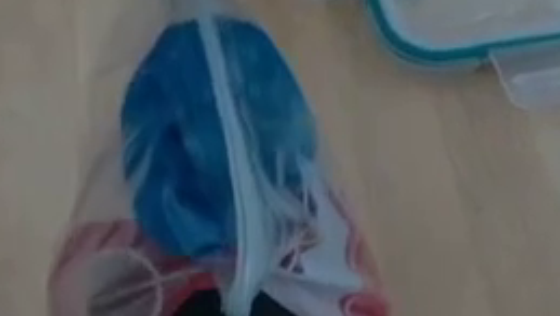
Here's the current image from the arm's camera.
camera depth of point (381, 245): 32.2 cm
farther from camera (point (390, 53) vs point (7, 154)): point (390, 53)
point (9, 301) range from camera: 28.6 cm
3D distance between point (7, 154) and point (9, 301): 7.3 cm
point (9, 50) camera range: 34.7 cm
